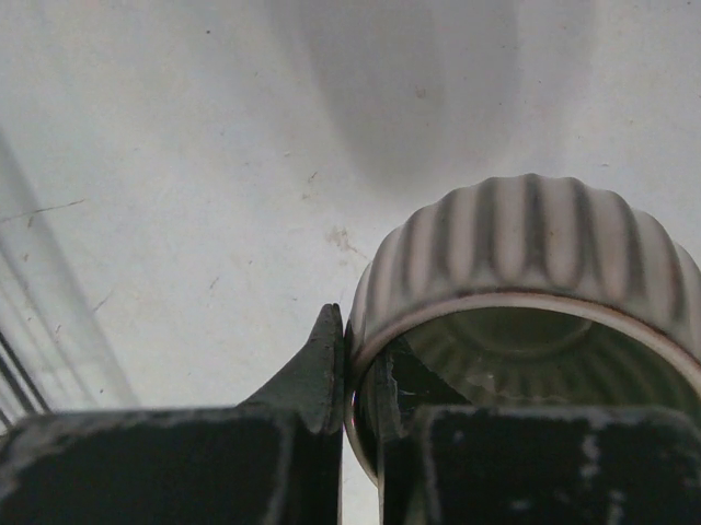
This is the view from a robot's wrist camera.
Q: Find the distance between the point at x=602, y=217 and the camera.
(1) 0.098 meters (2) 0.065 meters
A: 1
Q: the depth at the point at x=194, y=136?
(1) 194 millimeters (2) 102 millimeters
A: 1
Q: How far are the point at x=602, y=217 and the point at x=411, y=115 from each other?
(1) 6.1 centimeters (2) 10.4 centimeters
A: 2
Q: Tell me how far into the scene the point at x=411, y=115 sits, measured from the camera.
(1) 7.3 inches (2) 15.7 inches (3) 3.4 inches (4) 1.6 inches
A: 1
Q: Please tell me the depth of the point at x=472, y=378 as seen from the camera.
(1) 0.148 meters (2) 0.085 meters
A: 1
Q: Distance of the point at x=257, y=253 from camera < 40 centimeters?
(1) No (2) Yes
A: 2
